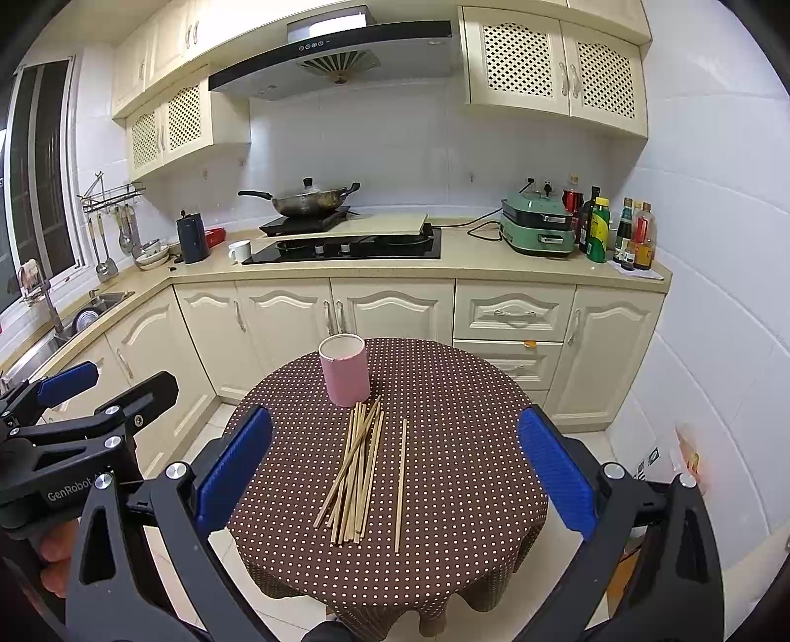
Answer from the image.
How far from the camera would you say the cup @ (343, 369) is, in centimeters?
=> 49.4 cm
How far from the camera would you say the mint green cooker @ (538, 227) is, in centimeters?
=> 90.9 cm
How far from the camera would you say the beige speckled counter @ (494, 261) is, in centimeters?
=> 93.0 cm
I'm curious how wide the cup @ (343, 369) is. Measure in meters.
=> 0.077 m
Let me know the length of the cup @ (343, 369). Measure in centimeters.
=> 13.3 cm
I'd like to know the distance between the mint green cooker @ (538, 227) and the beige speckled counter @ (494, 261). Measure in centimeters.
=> 20.3 cm
